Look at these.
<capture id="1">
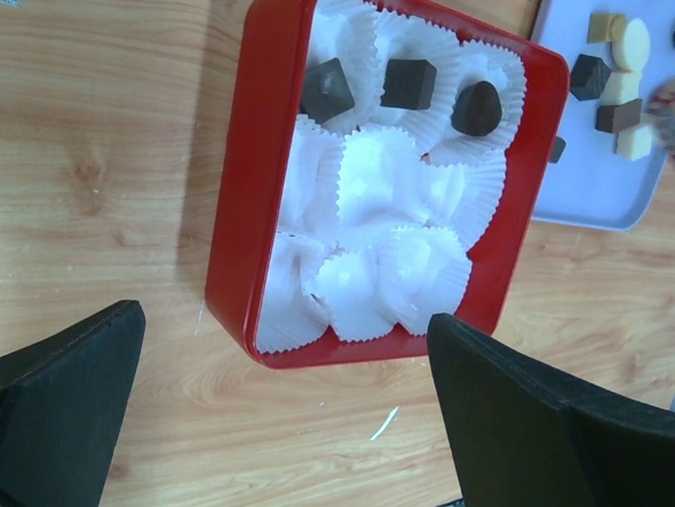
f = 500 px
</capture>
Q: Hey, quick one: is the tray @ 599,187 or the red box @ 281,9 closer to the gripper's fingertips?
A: red box
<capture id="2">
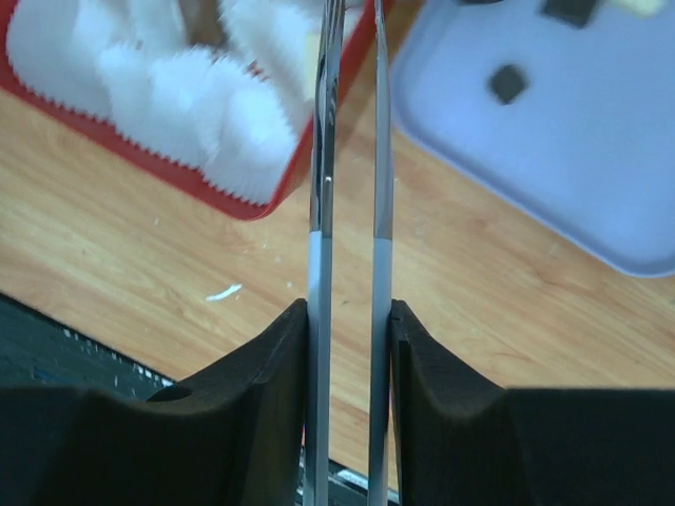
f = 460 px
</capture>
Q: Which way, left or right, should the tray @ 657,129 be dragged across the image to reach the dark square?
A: left
